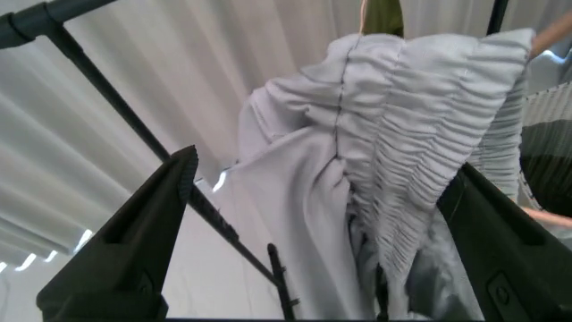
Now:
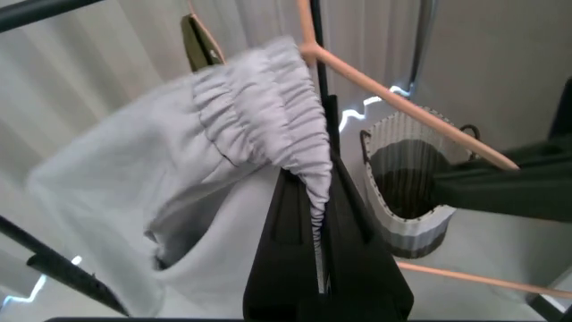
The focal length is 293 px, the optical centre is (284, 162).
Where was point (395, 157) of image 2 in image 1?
[540, 140]
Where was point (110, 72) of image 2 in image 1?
[237, 18]
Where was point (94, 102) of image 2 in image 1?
[219, 48]
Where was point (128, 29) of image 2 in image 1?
out of view
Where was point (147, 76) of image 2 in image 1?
[269, 24]
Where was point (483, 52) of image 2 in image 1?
out of view
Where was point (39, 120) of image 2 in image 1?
[174, 62]
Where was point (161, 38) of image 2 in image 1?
out of view
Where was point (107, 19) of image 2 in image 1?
out of view
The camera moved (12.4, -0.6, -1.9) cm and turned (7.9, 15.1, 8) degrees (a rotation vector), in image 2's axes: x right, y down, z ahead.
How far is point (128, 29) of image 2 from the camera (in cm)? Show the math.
In image 1: out of view, so can't triangulate
Depth by eye ≈ 100.8 cm
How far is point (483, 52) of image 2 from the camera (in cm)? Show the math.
In image 1: out of view, so can't triangulate
Depth by eye ≈ 132.4 cm
